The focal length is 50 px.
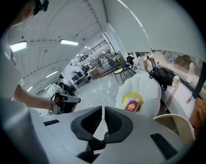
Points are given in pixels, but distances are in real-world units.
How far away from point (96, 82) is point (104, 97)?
1.841 m

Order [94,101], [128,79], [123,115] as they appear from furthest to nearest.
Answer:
[94,101] > [128,79] > [123,115]

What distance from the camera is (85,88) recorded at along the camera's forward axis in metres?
3.488

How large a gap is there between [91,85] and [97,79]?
757 mm

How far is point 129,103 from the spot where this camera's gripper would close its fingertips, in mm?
735

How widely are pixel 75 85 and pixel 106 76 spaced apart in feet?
12.348

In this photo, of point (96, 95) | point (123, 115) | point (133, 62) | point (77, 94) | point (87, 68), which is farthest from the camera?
point (87, 68)

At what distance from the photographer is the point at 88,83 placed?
13.997 feet

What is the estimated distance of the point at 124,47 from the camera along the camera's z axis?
1.940 meters

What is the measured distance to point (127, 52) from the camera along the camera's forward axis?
6.057 ft

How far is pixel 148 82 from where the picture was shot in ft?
1.606

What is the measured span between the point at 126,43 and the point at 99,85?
2295 millimetres

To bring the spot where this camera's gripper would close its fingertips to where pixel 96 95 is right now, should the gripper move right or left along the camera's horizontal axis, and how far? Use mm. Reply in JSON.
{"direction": "left", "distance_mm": 311}

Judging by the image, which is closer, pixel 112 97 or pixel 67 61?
pixel 112 97

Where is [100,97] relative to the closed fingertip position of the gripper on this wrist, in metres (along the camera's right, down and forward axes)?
(-0.089, 0.475, 1.610)

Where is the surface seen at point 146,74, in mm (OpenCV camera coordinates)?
(601, -119, 539)

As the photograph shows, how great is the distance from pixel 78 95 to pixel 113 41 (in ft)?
13.671

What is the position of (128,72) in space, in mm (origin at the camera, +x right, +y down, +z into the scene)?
(907, -399, 1607)

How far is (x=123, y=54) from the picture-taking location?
85.69 inches

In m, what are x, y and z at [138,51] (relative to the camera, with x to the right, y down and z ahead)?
(0.933, -0.873, 1.003)

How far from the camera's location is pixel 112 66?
2553 mm

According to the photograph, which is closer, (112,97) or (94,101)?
(112,97)

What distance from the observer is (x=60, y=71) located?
4229 mm

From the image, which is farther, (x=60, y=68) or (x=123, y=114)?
(x=60, y=68)

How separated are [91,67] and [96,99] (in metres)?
3.250

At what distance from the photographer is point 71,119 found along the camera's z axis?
50mm

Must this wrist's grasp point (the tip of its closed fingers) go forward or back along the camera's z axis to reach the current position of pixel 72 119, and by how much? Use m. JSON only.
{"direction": "back", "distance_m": 0.056}
